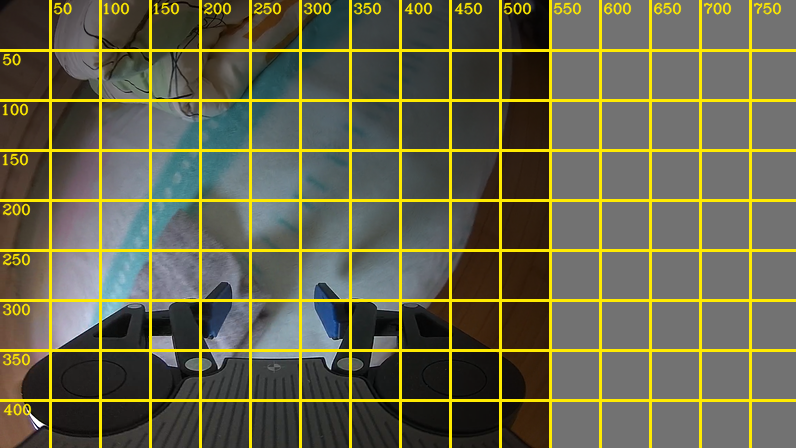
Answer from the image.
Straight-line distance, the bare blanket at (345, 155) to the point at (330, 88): 82 millimetres.
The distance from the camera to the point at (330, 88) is 216 millimetres.
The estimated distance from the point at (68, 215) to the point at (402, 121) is 682 millimetres.
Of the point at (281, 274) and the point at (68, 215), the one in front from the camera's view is the point at (281, 274).
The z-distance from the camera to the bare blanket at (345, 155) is 196 millimetres.
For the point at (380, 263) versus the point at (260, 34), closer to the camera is the point at (380, 263).
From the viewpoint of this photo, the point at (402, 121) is 180 millimetres away.
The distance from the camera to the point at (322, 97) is 218 millimetres.
